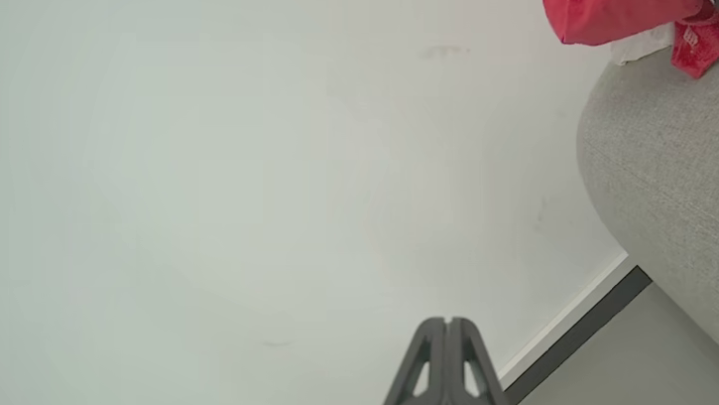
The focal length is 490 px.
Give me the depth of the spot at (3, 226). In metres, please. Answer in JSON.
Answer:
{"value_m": 0.624}
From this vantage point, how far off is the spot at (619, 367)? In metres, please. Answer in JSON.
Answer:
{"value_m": 0.593}
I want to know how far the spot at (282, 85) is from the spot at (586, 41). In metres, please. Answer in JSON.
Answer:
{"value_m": 0.337}
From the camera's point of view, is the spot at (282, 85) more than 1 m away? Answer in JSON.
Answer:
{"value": false}
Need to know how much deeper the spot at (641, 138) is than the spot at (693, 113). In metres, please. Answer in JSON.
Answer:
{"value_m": 0.045}
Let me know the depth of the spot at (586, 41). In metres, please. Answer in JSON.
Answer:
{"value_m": 0.310}
